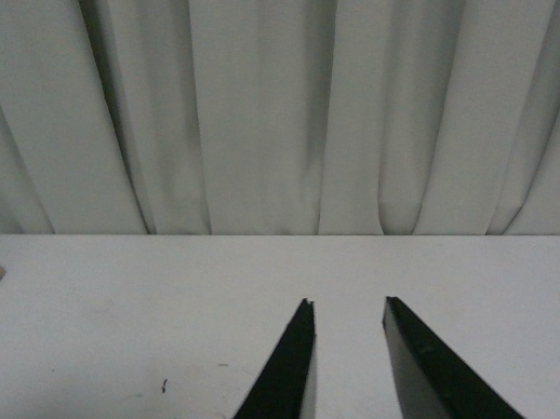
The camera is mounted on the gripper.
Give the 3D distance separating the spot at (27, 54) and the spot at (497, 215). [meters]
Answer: 0.571 m
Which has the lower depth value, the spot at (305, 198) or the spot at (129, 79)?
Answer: the spot at (129, 79)
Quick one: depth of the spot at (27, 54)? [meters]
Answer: 0.448 m
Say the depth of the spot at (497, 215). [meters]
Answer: 0.540 m
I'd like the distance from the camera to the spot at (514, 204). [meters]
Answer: 0.525 m
